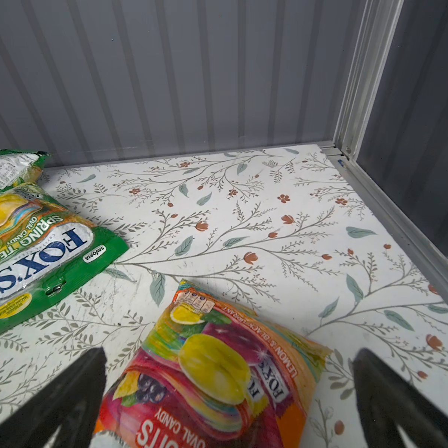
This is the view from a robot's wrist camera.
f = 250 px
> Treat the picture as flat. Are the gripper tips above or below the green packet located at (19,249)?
Below.
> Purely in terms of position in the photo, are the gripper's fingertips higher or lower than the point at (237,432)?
Higher.
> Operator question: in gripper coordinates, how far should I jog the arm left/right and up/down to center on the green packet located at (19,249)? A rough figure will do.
Left 20 centimetres, down 4 centimetres.
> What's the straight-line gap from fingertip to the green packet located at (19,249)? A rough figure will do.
~25 centimetres.
